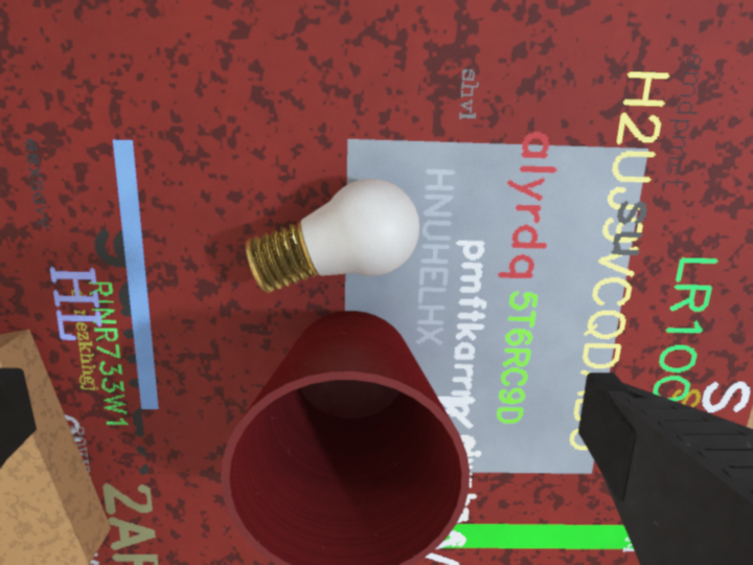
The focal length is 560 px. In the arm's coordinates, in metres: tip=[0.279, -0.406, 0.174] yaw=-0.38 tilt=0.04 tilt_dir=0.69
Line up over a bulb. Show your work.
Bulb: at (340, 238)
Going straight down, the gripper lands at: (338, 235)
Gap right in the image ≈ 0.001 m
Gap up in the image ≈ -0.001 m
Image right, in the arm's axes = (cos(yaw), sin(yaw)) = (cos(-0.38), sin(-0.38)) = (0.929, -0.371)
Image up, in the arm's axes = (-sin(yaw), cos(yaw)) = (0.371, 0.929)
Move = gap right × image right + gap up × image up = 0.001 × (0.929, -0.371) + (-0.001) × (0.371, 0.929) = (0.001, -0.001) m
New position = tip + move = (0.279, -0.406) + (0.001, -0.001) = (0.280, -0.407) m
Distance to move = √(0.001² + (-0.001)²) = 0.001 m
Already lined up (within 0.02 m)? 0.001 < 0.02, so yes
